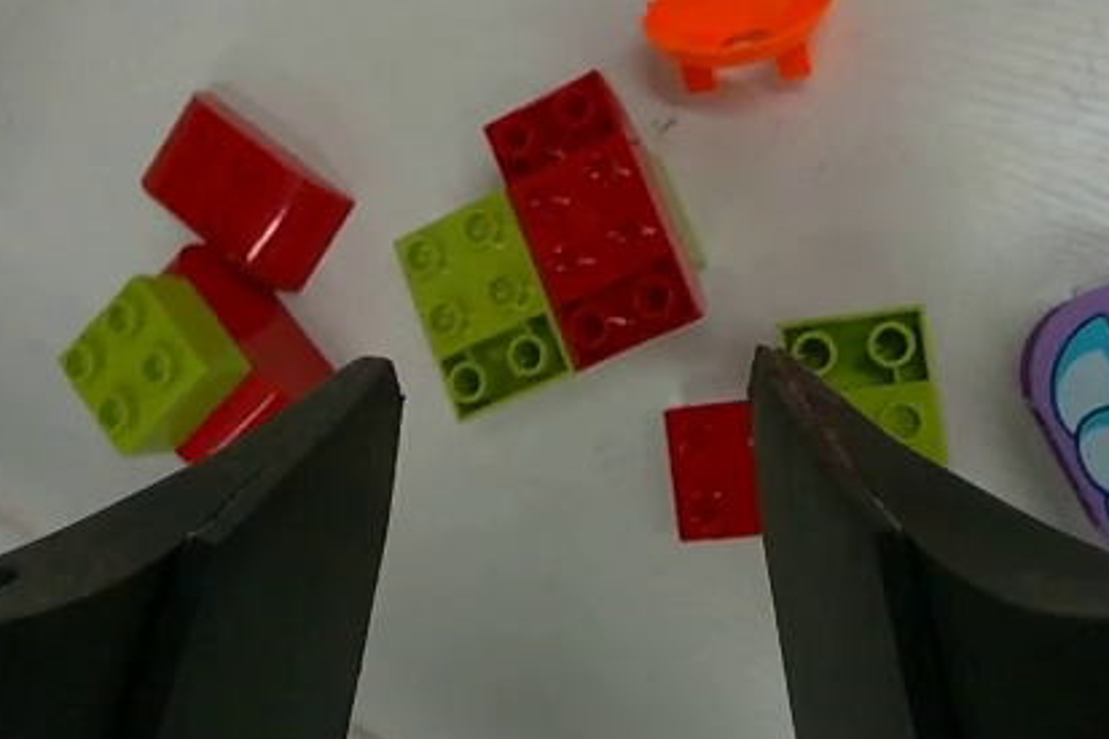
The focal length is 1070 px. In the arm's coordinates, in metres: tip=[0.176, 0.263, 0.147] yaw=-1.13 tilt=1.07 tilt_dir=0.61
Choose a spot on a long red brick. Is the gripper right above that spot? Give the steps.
Long red brick: at (594, 219)
Going straight down, the gripper lands at: (723, 396)
Offset right in the picture ≈ -0.023 m
Offset up in the picture ≈ 0.040 m
Picture right, in the arm's axes = (cos(yaw), sin(yaw)) = (cos(-1.13), sin(-1.13)) = (0.427, -0.904)
Picture up, in the arm's axes = (-sin(yaw), cos(yaw)) = (0.904, 0.427)
Move = offset right · picture right + offset up · picture up = -0.023 · (0.427, -0.904) + 0.040 · (0.904, 0.427) = (0.026, 0.038) m
Goal = tip + move = (0.176, 0.263) + (0.026, 0.038) = (0.202, 0.301) m
Length of the move = √(0.026² + 0.038²) = 0.046 m
Lined up (within 0.02 m)? 0.046 ≥ 0.02, so no
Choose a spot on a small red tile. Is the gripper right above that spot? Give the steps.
Small red tile: at (712, 468)
Going straight down, the gripper lands at: (723, 396)
Offset right in the picture ≈ -0.002 m
Offset up in the picture ≈ -0.017 m
Picture right, in the arm's axes = (cos(yaw), sin(yaw)) = (cos(-1.13), sin(-1.13)) = (0.427, -0.904)
Picture up, in the arm's axes = (-sin(yaw), cos(yaw)) = (0.904, 0.427)
Move = offset right · picture right + offset up · picture up = -0.002 · (0.427, -0.904) + (-0.017) · (0.904, 0.427) = (-0.016, -0.005) m
Goal = tip + move = (0.176, 0.263) + (-0.016, -0.005) = (0.160, 0.258) m
Length of the move = √((-0.016)² + (-0.005)²) = 0.017 m
Lined up (within 0.02 m)? 0.017 < 0.02, so yes
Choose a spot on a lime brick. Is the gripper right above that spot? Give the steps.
Lime brick: at (471, 299)
Going straight down, the gripper lands at: (723, 396)
Offset right in the picture ≈ -0.055 m
Offset up in the picture ≈ 0.022 m
Picture right, in the arm's axes = (cos(yaw), sin(yaw)) = (cos(-1.13), sin(-1.13)) = (0.427, -0.904)
Picture up, in the arm's axes = (-sin(yaw), cos(yaw)) = (0.904, 0.427)
Move = offset right · picture right + offset up · picture up = -0.055 · (0.427, -0.904) + 0.022 · (0.904, 0.427) = (-0.004, 0.059) m
Goal = tip + move = (0.176, 0.263) + (-0.004, 0.059) = (0.172, 0.322) m
Length of the move = √((-0.004)² + 0.059²) = 0.059 m
Lined up (within 0.02 m)? 0.059 ≥ 0.02, so no
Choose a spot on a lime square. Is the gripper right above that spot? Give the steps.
Lime square: at (868, 374)
Going straight down, the gripper lands at: (723, 396)
Offset right in the picture ≈ 0.036 m
Offset up in the picture ≈ 0.003 m
Picture right, in the arm's axes = (cos(yaw), sin(yaw)) = (cos(-1.13), sin(-1.13)) = (0.427, -0.904)
Picture up, in the arm's axes = (-sin(yaw), cos(yaw)) = (0.904, 0.427)
Move = offset right · picture right + offset up · picture up = 0.036 · (0.427, -0.904) + 0.003 · (0.904, 0.427) = (0.018, -0.031) m
Goal = tip + move = (0.176, 0.263) + (0.018, -0.031) = (0.194, 0.232) m
Length of the move = √(0.018² + (-0.031)²) = 0.036 m
Lined up (within 0.02 m)? 0.036 ≥ 0.02, so no
